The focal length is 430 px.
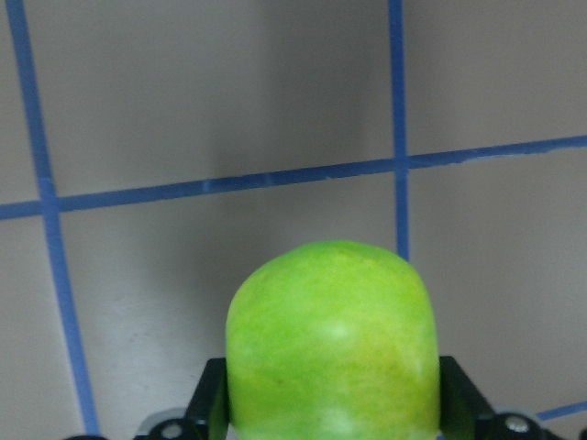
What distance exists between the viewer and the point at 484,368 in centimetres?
35.6

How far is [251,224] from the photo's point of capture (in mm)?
300

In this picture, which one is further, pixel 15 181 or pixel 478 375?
pixel 478 375

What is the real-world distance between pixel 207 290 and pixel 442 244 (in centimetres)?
18.1

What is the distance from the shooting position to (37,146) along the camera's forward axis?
266 millimetres

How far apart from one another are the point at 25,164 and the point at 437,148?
0.280 meters

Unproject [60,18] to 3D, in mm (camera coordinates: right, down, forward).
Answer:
(-143, -123, 256)

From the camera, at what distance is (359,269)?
0.446 ft

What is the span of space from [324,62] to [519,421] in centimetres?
24.5

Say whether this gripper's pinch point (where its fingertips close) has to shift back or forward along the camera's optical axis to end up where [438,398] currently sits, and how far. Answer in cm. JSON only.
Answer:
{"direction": "back", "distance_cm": 1.9}

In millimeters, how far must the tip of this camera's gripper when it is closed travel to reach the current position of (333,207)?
164

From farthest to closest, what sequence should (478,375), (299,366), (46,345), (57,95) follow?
(478,375) > (46,345) > (57,95) > (299,366)

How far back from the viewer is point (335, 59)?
11.42 inches

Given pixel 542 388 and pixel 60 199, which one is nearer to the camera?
pixel 60 199

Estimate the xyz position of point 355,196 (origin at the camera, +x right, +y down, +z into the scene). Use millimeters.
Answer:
(43, -18, 310)

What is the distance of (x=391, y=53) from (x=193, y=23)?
5.27 inches

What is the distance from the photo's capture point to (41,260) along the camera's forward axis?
279 millimetres

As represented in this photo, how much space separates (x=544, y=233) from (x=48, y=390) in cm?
39.2

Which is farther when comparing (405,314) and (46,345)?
(46,345)

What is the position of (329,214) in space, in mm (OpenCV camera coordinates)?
(25, -5, 309)

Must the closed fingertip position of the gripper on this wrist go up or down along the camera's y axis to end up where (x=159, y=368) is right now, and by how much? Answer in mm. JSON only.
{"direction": "down", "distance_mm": 48}

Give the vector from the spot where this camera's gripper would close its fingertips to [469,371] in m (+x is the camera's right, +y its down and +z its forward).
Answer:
(0.132, 0.068, 0.194)

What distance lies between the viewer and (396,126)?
12.06 inches

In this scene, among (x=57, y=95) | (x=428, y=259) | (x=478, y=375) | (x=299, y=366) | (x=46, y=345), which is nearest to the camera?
(x=299, y=366)

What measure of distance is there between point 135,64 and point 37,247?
0.441 feet

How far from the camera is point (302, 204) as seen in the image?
0.304 metres

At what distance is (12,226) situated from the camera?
272mm
